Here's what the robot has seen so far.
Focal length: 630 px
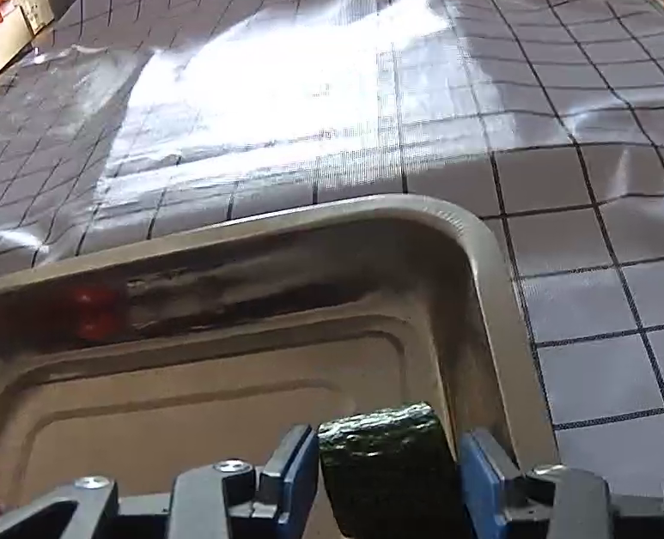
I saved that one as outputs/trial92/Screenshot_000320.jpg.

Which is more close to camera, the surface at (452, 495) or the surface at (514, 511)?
surface at (514, 511)
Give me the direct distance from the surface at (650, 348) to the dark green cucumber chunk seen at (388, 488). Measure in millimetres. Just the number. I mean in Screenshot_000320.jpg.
114
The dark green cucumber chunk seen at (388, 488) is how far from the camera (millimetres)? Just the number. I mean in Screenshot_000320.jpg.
149
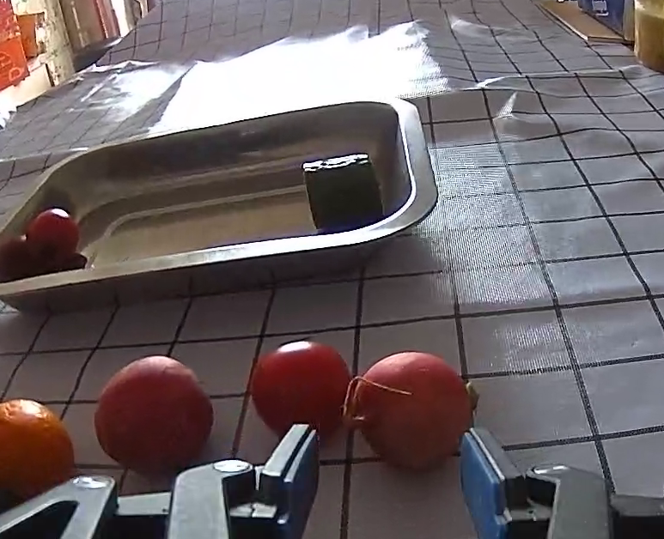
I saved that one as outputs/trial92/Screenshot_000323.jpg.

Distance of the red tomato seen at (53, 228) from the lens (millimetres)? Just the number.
341
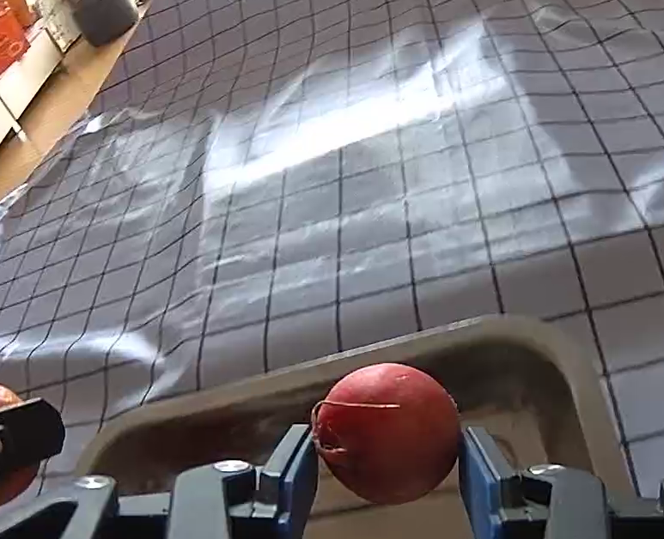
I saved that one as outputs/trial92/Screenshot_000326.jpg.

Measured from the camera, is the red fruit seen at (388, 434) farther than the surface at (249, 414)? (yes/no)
no
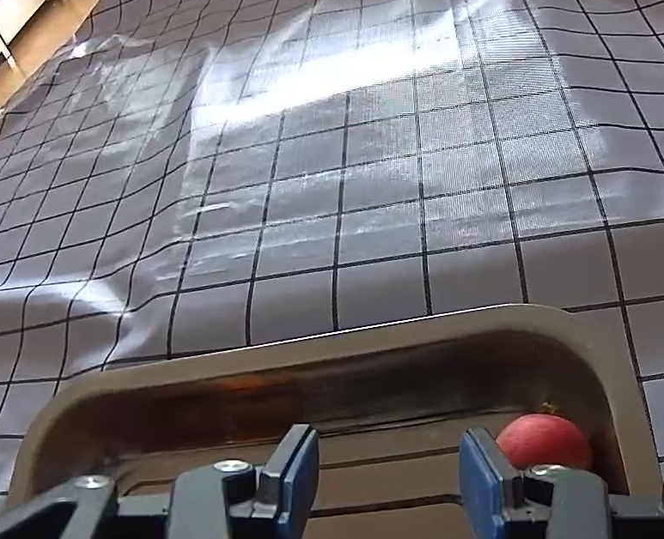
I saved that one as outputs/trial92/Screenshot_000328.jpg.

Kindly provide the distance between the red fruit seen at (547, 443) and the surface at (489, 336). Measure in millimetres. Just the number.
48
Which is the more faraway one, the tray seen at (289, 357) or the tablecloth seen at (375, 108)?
tablecloth
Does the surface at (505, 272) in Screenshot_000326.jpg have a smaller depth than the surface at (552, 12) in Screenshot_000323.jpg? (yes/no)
yes
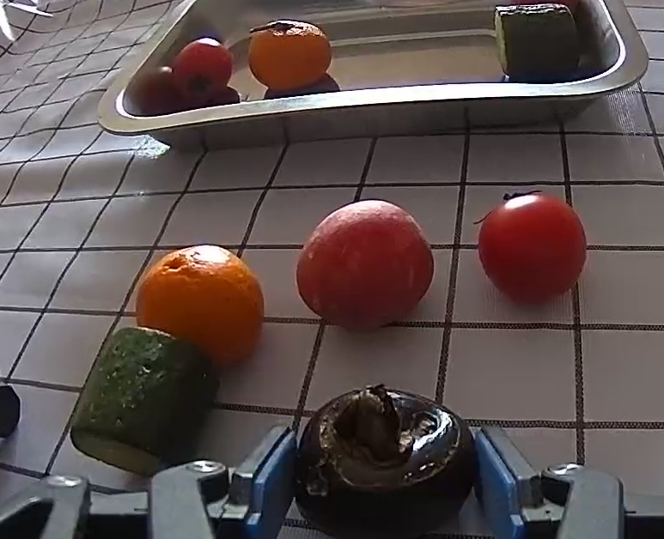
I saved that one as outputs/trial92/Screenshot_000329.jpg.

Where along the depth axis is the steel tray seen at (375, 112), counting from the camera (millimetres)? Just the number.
260
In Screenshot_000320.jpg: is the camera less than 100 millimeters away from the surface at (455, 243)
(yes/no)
no
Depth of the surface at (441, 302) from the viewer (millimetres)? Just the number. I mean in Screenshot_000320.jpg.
221
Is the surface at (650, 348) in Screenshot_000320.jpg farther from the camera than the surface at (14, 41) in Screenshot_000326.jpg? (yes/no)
no
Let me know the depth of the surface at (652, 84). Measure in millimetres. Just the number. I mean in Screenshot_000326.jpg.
379
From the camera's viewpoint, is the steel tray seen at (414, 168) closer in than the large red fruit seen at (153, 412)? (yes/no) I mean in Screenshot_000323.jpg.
no
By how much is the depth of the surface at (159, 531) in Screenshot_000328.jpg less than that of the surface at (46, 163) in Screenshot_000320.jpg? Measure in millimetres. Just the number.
343
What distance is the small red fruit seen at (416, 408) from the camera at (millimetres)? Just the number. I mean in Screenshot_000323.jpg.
179
